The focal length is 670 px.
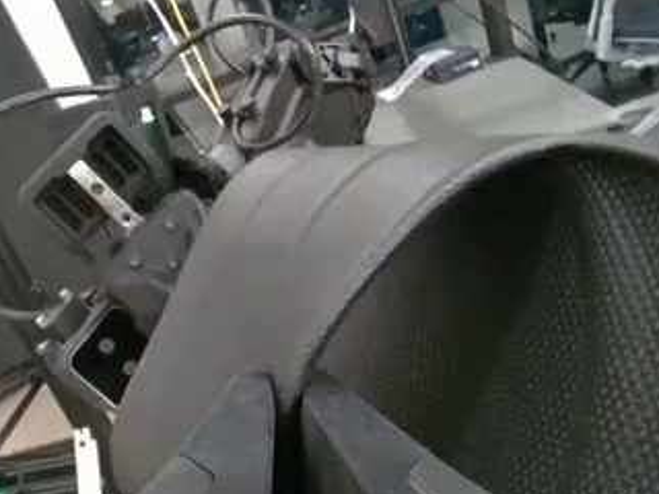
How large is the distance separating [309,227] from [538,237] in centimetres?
4.8

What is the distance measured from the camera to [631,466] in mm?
128

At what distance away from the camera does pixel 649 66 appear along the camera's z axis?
3.197 meters

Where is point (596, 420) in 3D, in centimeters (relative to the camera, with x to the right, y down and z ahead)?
(5.0, 3.4, 13.5)

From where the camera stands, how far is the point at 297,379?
9.9cm

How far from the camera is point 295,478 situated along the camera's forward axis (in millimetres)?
92

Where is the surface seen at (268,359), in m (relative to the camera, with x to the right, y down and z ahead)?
(-0.010, 0.019, 0.110)

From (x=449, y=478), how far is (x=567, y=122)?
1.063m

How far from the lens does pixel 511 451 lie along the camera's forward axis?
0.144 m

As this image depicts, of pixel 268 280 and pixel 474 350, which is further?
pixel 474 350

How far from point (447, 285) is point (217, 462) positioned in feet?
0.296

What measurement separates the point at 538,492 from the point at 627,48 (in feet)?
10.928

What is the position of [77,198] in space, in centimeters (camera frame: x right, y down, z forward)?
(-11.4, -2.2, 29.0)

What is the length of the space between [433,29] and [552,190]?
3.681 meters

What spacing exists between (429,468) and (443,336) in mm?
83

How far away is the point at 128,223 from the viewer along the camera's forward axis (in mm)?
296

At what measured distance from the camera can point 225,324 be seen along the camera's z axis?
0.128 meters

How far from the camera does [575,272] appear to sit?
136mm

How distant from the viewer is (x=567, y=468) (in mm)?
136

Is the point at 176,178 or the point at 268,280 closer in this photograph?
the point at 268,280

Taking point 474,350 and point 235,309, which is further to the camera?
point 474,350

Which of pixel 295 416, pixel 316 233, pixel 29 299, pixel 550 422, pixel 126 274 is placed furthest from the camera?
pixel 29 299

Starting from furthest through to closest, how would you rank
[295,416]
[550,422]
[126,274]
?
1. [126,274]
2. [550,422]
3. [295,416]
